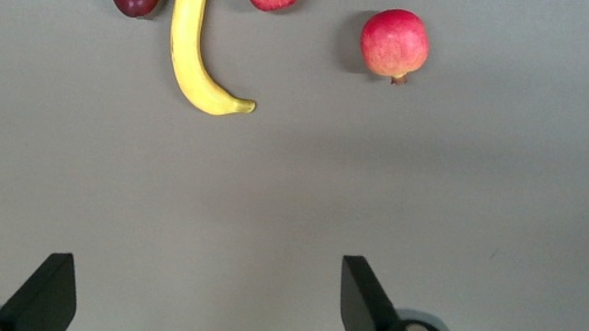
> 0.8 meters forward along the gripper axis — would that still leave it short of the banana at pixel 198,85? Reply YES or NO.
NO.
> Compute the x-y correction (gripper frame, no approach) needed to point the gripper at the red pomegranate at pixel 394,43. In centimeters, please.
Right: 18.4 centimeters; up: 10.3 centimeters.
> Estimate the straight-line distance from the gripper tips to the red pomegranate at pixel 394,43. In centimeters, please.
40.3 centimeters.
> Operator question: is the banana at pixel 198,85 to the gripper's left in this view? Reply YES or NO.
YES.
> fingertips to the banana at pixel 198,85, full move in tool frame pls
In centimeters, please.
Left: 3.7 centimeters; up: 5.5 centimeters; forward: 39.4 centimeters.
